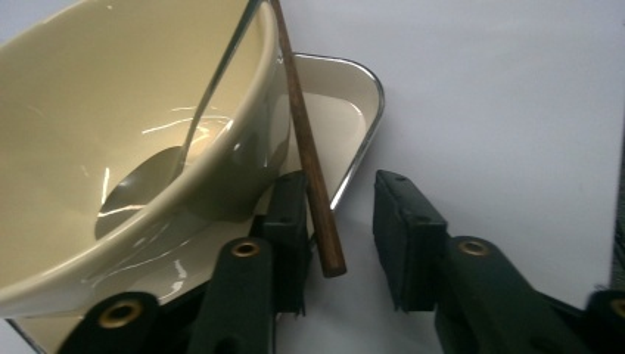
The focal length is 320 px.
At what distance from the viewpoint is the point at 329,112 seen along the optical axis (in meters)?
0.155

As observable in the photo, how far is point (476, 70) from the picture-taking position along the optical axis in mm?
149

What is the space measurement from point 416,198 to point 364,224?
42 millimetres

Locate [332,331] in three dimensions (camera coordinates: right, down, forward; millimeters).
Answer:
(7, 50, 104)

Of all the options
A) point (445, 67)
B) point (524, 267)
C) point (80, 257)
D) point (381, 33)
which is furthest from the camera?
point (381, 33)

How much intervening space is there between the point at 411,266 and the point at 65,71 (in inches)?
5.89

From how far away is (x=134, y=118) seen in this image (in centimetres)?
14.8

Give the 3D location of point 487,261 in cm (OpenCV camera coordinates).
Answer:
(3.5, 1.7, 6.3)

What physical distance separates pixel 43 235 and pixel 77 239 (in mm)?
11

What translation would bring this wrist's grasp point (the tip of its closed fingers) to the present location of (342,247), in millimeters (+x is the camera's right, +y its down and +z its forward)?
(3, 17, 6)

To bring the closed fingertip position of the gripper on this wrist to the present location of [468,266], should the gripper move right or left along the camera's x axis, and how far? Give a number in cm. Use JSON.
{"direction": "right", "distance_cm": 2.2}

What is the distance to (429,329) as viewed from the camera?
97 millimetres

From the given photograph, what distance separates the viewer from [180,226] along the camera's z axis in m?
0.070

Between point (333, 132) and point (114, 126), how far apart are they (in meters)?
0.101

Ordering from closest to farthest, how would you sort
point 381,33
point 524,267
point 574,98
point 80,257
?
point 80,257
point 524,267
point 574,98
point 381,33

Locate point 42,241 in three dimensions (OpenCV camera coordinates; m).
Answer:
(-0.098, 0.023, 0.116)

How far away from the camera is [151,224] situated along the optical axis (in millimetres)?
61

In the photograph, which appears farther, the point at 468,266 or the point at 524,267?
the point at 524,267

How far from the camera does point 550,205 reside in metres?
0.108

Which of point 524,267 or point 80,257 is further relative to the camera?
point 524,267

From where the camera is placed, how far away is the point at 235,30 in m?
0.112

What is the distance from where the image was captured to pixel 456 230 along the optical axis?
11.2 cm

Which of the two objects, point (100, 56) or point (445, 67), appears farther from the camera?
point (445, 67)

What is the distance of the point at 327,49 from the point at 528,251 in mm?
141

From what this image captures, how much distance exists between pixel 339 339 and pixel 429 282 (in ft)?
0.144

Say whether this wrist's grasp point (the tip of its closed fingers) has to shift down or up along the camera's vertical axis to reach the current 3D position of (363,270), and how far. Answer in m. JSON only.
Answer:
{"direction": "down", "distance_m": 0.024}

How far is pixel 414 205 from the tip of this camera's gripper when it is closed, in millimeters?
38
